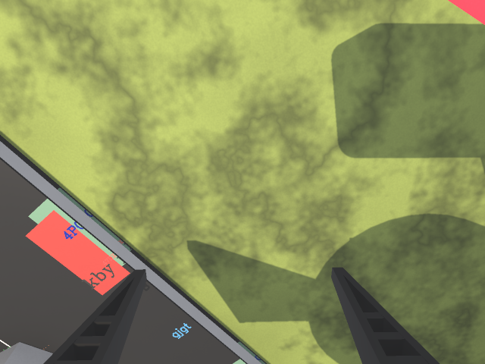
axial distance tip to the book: 2.1 cm
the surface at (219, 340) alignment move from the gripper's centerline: left 1.0 cm and down 5.6 cm
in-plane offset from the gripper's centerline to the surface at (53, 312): left 8.4 cm and down 3.5 cm
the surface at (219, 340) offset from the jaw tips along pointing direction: 2.4 cm
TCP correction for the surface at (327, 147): right 3.7 cm and up 3.8 cm
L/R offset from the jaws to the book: left 6.8 cm
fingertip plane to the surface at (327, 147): 3.4 cm
